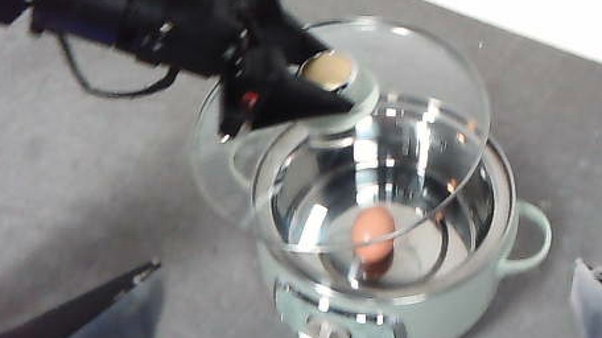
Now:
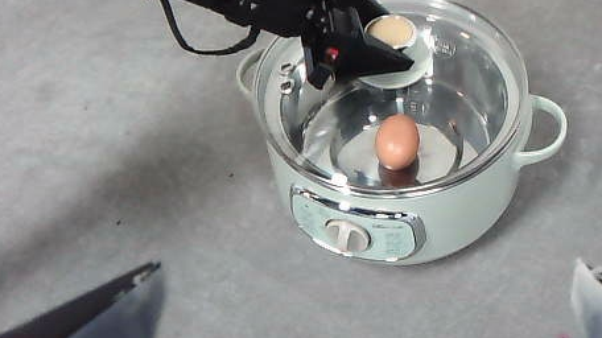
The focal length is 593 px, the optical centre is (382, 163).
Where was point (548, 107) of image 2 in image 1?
[534, 216]
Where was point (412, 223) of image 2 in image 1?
[394, 326]
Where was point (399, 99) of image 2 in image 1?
[387, 185]
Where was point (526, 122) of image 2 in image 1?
[512, 229]
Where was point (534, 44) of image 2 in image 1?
[522, 134]
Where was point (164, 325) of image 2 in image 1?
out of view
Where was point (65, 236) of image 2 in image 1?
[41, 304]
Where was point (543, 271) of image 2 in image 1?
out of view
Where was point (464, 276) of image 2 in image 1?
out of view
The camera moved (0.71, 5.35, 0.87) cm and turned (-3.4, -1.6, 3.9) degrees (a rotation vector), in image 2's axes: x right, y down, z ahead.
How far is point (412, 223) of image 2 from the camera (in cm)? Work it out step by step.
In image 1: (394, 326)
Lens distortion: small
With the camera's turn undone = (394, 326) rotated by (3.4, 1.6, -3.9) degrees = (420, 287)
Disparity in y = 287 - 223 = 64 px
Pixels from centre = 287 - 163 = 124 px
Depth = (focal length · move down - pixels from centre · move ahead) / disparity = (593 · 5.35 - 124 · 0.87) / 64 = (3172.55 - 107.88) / 64 = 3064.67 / 64 = 47.9 cm
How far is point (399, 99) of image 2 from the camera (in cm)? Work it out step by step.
In image 1: (387, 185)
Lens distortion: small
With the camera's turn undone = (387, 185) rotated by (3.4, 1.6, -3.9) degrees = (404, 149)
Disparity in y = 149 - 99 = 50 px
Pixels from centre = 149 - 163 = -14 px
Depth = (focal length · move down - pixels from centre · move ahead) / disparity = (593 · 5.35 - (-14) · 0.87) / 50 = (3172.55 - (-12.18)) / 50 = 3184.73 / 50 = 63.7 cm
